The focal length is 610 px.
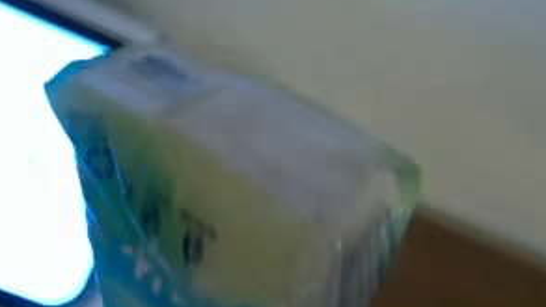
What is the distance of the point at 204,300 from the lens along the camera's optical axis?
0.237ft

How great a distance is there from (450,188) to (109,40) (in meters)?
0.19

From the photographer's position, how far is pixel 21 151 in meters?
0.17

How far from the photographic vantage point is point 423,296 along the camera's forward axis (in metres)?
0.30

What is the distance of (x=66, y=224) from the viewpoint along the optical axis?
17.5cm

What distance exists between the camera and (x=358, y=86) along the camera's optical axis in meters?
0.25

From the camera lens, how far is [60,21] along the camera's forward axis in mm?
181

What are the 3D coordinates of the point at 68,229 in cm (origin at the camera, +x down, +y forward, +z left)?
(2.2, 17.5, 6.0)

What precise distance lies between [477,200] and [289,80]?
119 mm

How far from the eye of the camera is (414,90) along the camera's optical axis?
24.6 cm

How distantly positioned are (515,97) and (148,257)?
7.57 inches

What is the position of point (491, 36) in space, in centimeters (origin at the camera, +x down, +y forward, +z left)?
(-4.1, 21.3, -7.6)

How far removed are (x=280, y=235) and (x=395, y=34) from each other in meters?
0.17

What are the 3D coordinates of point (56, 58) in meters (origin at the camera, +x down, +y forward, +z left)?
(-0.028, 0.179, 0.065)

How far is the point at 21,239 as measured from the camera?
6.72 inches

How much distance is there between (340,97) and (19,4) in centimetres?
13.5

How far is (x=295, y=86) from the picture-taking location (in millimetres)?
262
